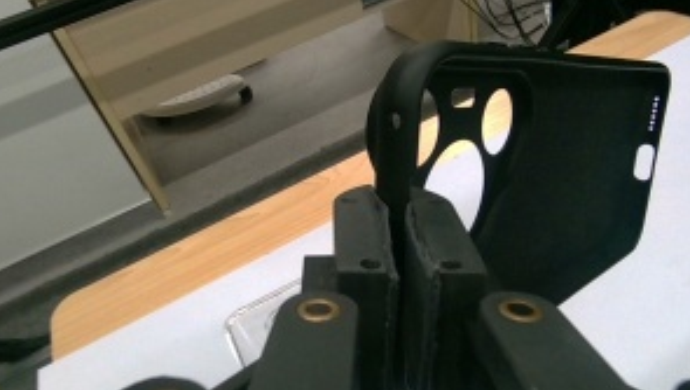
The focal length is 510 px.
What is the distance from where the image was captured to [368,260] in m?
0.083

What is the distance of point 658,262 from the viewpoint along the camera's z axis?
0.358m

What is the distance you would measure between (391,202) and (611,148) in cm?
10.1

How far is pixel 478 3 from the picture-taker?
5.494ft

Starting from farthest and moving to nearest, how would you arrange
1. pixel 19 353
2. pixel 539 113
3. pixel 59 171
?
pixel 59 171 → pixel 19 353 → pixel 539 113

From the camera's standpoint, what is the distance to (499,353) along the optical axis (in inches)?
2.58

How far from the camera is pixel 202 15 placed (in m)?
1.312

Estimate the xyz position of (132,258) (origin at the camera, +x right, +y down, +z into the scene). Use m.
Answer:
(-0.596, 0.177, 1.405)

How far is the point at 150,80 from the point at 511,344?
1.426m

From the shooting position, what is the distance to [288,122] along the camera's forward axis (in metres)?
1.774

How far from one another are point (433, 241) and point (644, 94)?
0.411ft

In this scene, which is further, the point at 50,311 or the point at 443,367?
the point at 50,311

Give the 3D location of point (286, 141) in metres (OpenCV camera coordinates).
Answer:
(-0.196, -0.179, 1.694)

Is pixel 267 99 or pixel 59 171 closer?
pixel 59 171

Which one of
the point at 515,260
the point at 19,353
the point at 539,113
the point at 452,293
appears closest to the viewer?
the point at 452,293

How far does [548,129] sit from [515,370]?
0.314ft

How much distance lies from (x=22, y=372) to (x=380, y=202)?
1.424 meters

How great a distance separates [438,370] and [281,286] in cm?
33.9

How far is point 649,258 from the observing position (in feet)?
1.189

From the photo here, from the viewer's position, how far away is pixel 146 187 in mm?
1462

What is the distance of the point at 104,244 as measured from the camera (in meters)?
1.479

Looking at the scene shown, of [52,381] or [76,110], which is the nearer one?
[52,381]

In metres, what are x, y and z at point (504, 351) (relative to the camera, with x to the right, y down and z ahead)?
(0.020, 0.020, 0.064)
